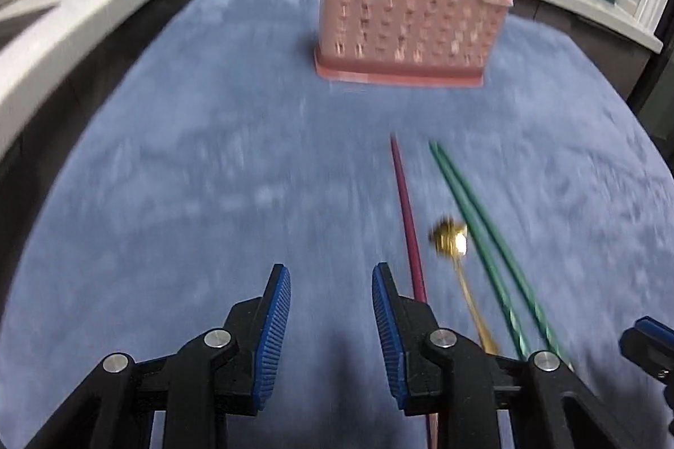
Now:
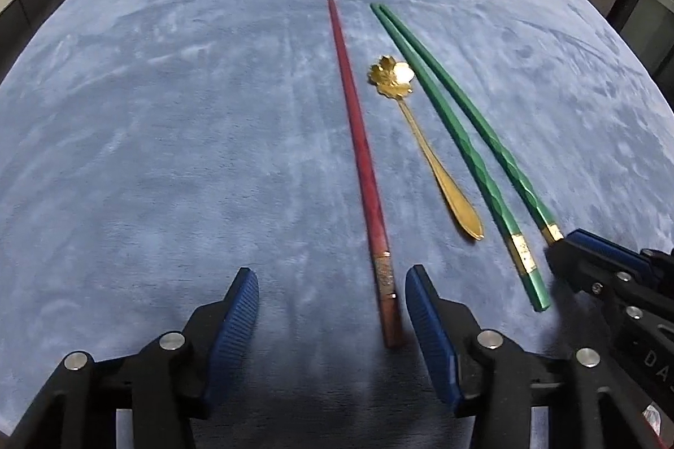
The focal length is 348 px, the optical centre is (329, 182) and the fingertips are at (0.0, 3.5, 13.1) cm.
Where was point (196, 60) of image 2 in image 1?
[270, 208]
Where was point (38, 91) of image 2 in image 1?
[102, 208]
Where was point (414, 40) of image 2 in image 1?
[468, 188]
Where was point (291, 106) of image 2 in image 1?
[363, 270]
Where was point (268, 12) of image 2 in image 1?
[334, 152]
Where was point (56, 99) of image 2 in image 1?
[126, 226]
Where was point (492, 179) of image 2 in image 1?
[524, 333]
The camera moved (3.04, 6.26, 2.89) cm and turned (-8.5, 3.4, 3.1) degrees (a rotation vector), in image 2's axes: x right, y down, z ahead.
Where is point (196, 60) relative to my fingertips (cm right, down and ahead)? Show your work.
In image 1: (270, 208)
Lens distortion: too large to triangulate
Depth by eye ≈ 19.8 cm
Right of the camera ≈ -8.4 cm
Down from the camera ≈ -7.7 cm
Offset = (right, down, depth) - fingertips = (-8.4, -7.7, 19.8) - (0.0, 3.5, 13.1) = (-8.4, -11.2, 6.7) cm
Between the fingers? no
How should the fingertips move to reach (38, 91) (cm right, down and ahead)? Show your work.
In image 1: (102, 208)
Lens distortion: too large to triangulate
Depth by eye ≈ 17.8 cm
Right of the camera ≈ -21.0 cm
Down from the camera ≈ -6.5 cm
Offset = (right, down, depth) - fingertips = (-21.0, -6.5, 17.8) - (0.0, 3.5, 13.1) = (-21.0, -10.0, 4.7) cm
Between the fingers? no
